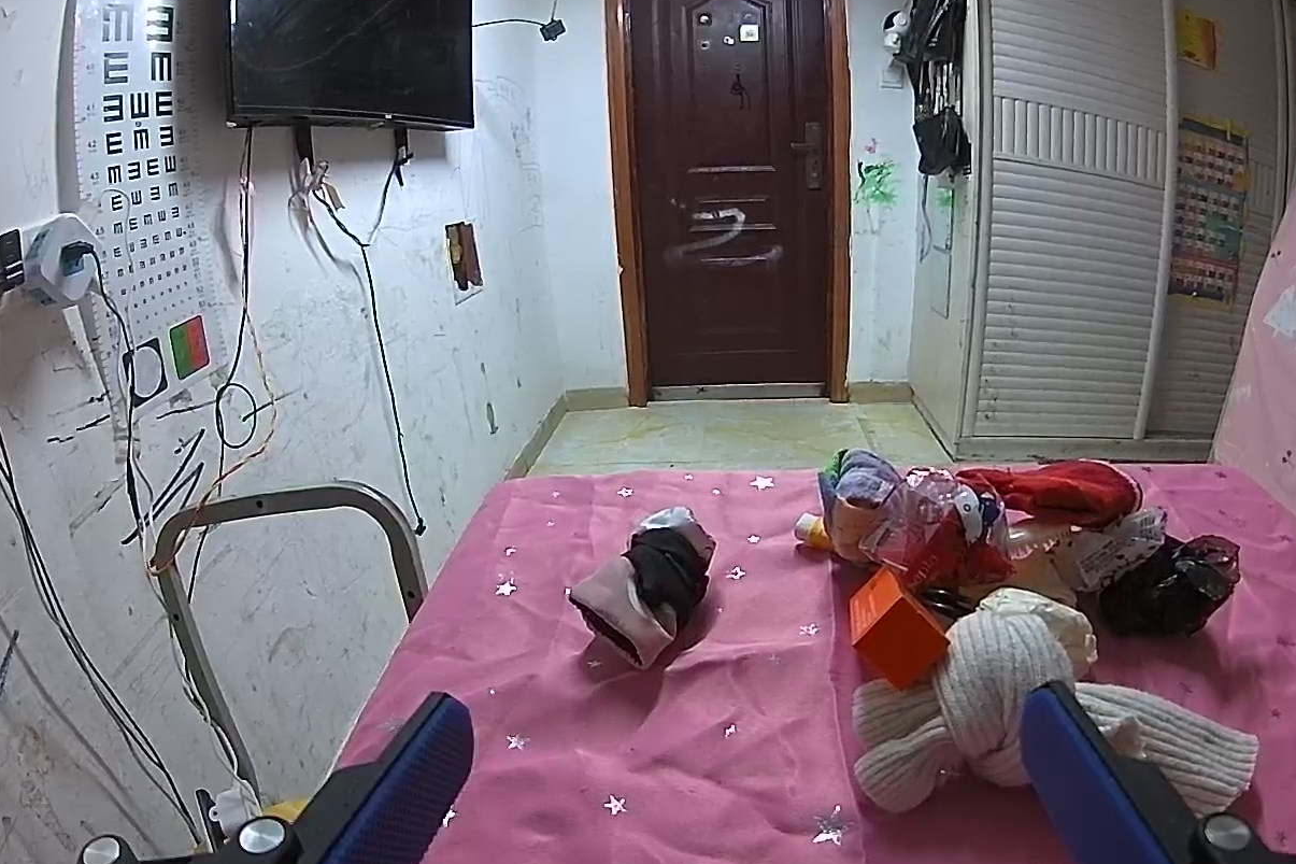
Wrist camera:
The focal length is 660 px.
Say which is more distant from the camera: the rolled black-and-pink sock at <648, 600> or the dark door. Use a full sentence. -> From the camera's viewpoint, the farther of the rolled black-and-pink sock at <648, 600> and the dark door is the dark door.
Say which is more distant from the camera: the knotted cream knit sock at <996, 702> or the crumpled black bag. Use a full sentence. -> From the camera's viewpoint, the farther of the knotted cream knit sock at <996, 702> and the crumpled black bag is the crumpled black bag.
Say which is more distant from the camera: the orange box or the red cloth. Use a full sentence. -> From the camera's viewpoint, the farther of the orange box and the red cloth is the red cloth.
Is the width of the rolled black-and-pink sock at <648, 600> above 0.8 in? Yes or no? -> yes
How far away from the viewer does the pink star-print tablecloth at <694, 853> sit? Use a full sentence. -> From the viewpoint of this photo, the pink star-print tablecloth is 7.6 in away.
